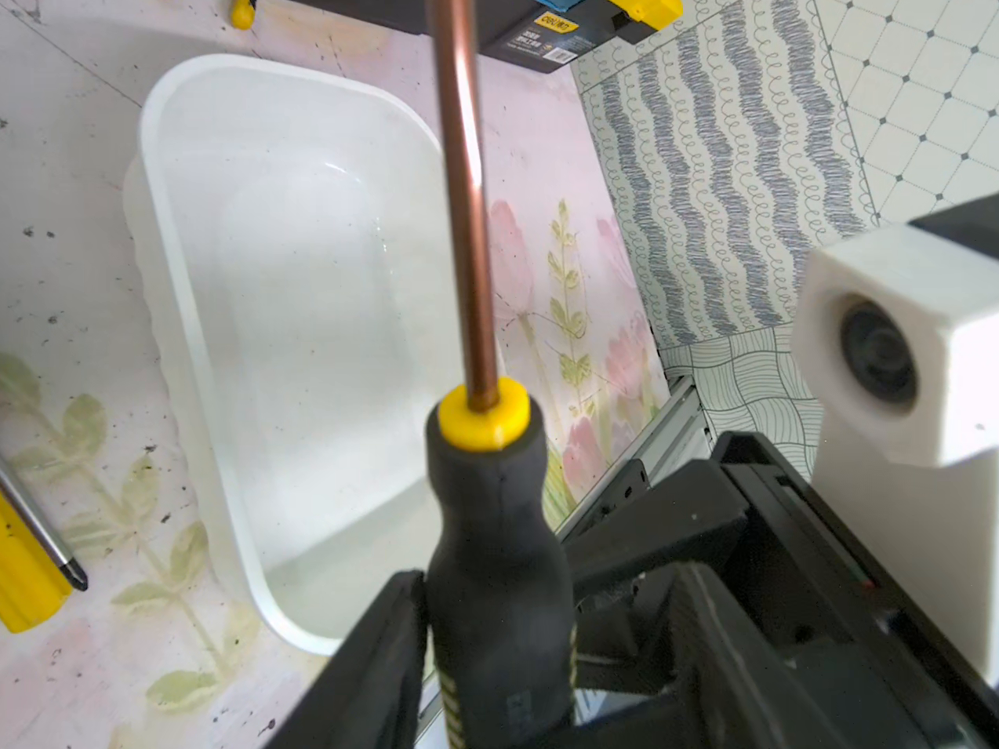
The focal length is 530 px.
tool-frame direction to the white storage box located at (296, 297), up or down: down
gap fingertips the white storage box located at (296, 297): 252mm
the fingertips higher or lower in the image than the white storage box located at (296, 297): lower
